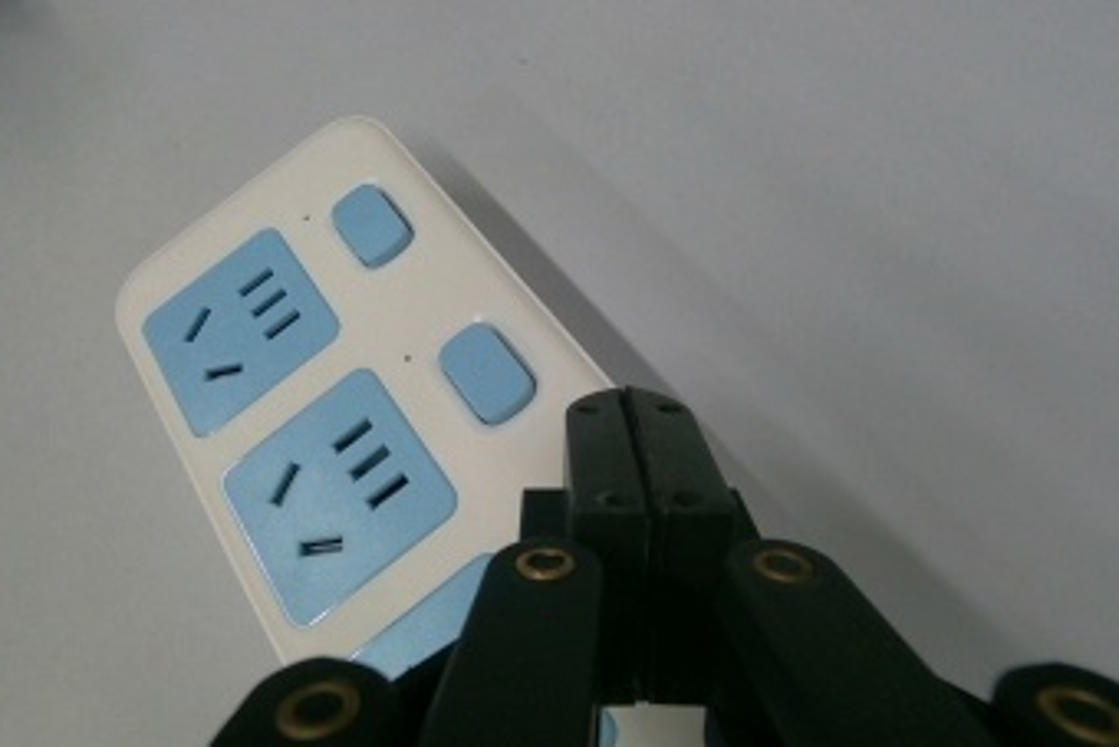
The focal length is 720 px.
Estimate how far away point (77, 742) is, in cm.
14.8
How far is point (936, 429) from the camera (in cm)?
13.1
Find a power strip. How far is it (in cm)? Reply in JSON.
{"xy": [363, 370], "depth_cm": 12.9}
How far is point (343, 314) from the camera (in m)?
0.135
